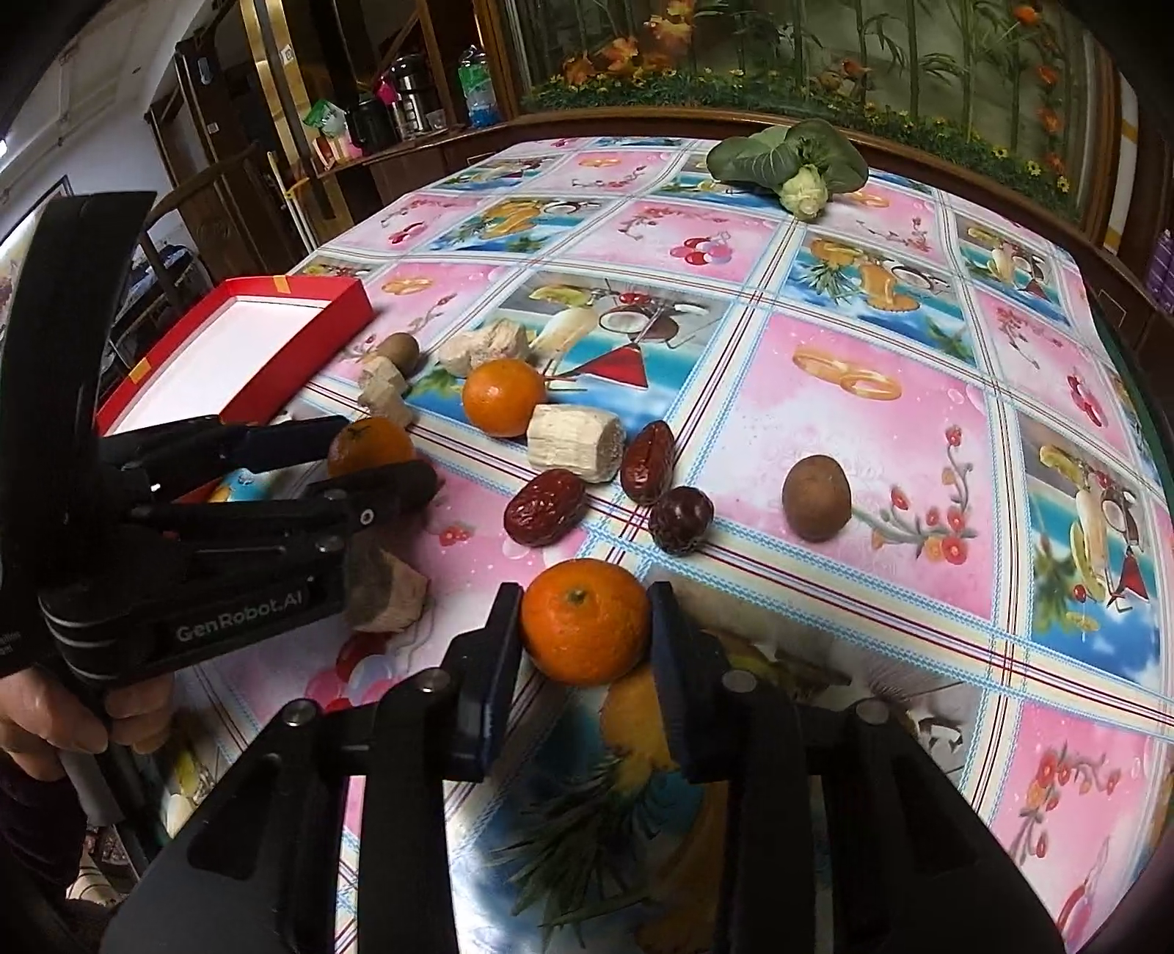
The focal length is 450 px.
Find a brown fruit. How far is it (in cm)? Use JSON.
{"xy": [548, 505], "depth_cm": 13.5}
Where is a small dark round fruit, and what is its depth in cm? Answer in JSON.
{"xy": [817, 494], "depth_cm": 11.8}
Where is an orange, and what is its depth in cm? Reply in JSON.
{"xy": [585, 610], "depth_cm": 9.8}
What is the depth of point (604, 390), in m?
0.184
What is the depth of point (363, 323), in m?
0.255
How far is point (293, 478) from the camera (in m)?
0.181
